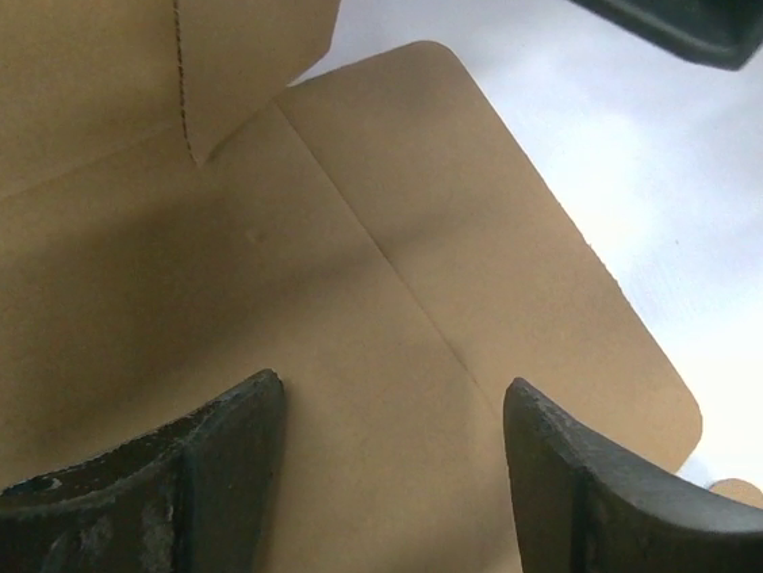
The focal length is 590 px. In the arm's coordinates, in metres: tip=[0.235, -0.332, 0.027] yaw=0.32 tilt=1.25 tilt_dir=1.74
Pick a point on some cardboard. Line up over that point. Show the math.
Cardboard: at (88, 275)
Going straight down, the gripper lands at: (372, 394)
Offset right in the picture ~ -0.074 m
Offset up in the picture ~ 0.022 m
Picture right, in the arm's axes = (cos(yaw), sin(yaw)) = (cos(0.32), sin(0.32)) = (0.949, 0.315)
Picture up, in the arm's axes = (-sin(yaw), cos(yaw)) = (-0.315, 0.949)
Move = offset right * picture right + offset up * picture up = -0.074 * (0.949, 0.315) + 0.022 * (-0.315, 0.949) = (-0.077, -0.002) m
Target = tip + move = (0.235, -0.332) + (-0.077, -0.002) = (0.158, -0.334) m
Distance to move = sqrt((-0.077)**2 + (-0.002)**2) = 0.077 m
Lined up to begin with (within 0.02 m)? 0.077 >= 0.02, so no
